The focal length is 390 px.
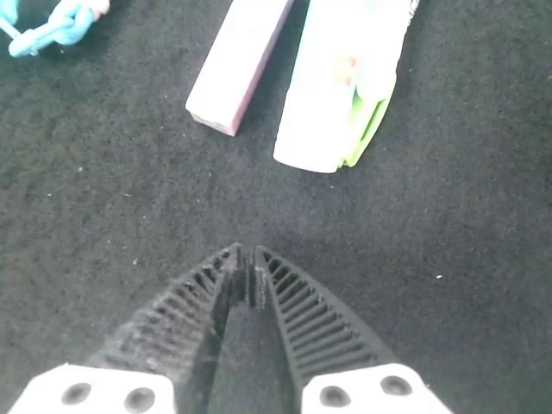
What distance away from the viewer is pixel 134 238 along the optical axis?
14.6 centimetres

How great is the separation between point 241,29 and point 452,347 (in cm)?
13.5

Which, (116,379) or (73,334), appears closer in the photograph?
(116,379)

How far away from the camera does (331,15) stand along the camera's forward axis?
5.19 inches

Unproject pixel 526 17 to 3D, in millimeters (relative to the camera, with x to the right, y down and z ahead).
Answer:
(95, -69, 145)

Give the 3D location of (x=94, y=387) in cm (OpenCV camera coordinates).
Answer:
(-3.3, 3.5, 7.4)

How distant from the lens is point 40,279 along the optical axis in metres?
0.147

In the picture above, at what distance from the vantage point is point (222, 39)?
139 millimetres

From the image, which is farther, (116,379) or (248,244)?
(248,244)

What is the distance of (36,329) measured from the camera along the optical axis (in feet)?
0.477

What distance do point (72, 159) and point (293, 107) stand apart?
8.6 centimetres

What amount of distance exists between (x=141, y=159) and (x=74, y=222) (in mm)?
34

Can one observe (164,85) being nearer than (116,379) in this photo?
No

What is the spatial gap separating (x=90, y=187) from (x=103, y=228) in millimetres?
16

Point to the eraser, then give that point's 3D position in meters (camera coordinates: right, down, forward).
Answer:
(242, 60), at (-0.010, -0.050, 0.138)

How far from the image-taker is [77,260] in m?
0.146

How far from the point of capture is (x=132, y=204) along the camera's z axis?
0.483ft

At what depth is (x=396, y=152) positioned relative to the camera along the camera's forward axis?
14.5 centimetres
